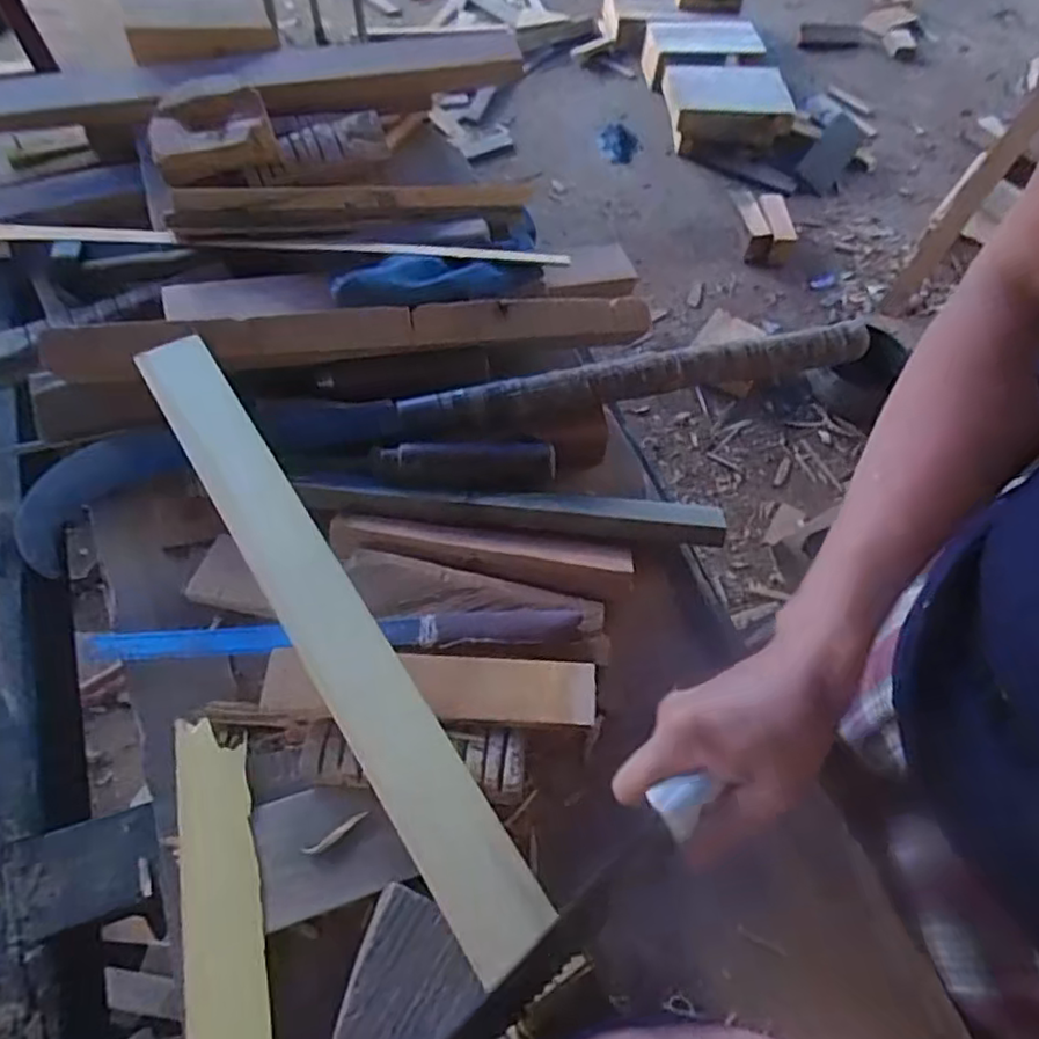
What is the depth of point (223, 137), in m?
0.655
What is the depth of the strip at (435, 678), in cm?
47.0
